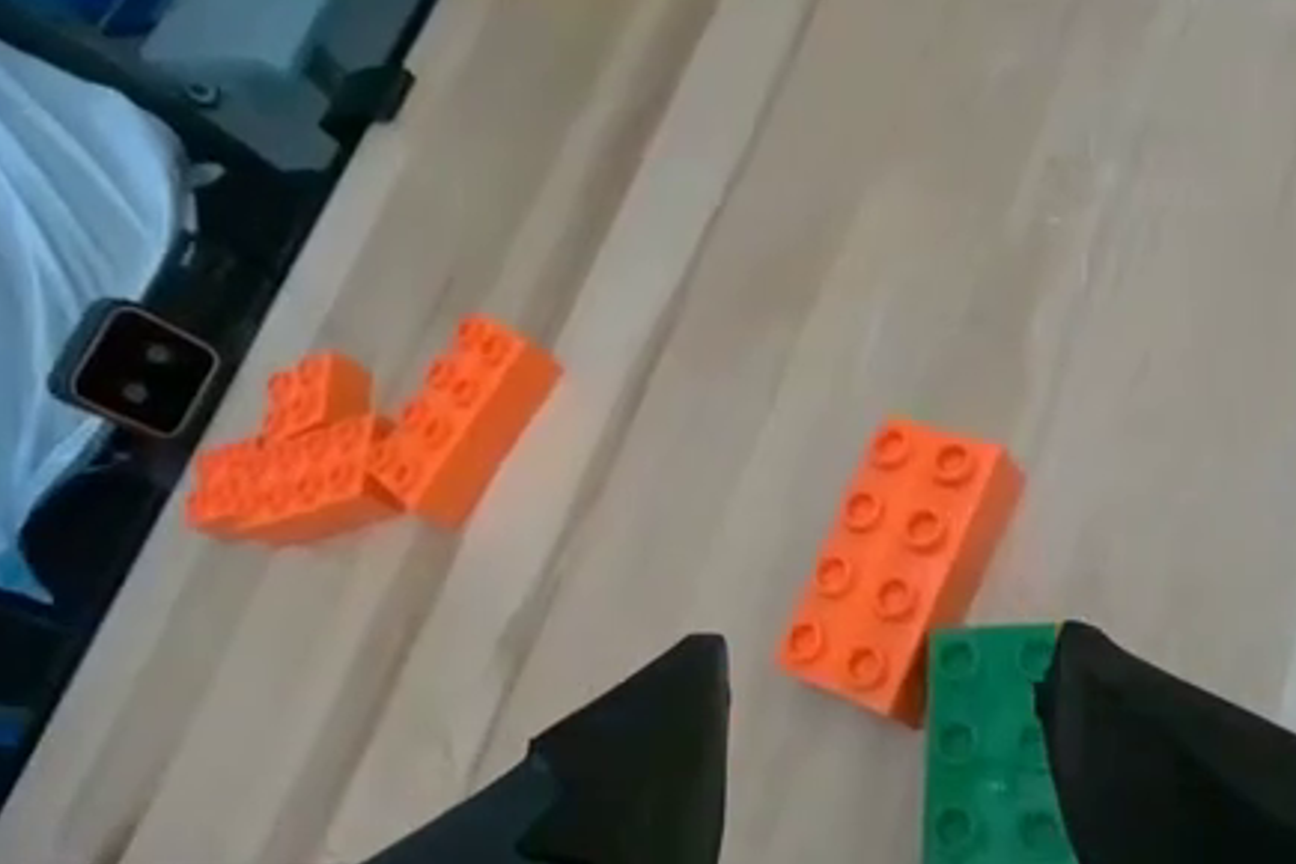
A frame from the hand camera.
Prompt: To push the green brick seen at [999, 793] off the farther of the photo's left and right edges, which side of it do I poke, right or left?
Response: right

Prompt: Cropping in from just one edge, from which edge, bottom or top, would the green brick seen at [999, 793] survive longer than the orange brick seen at [898, 558]?
Response: top

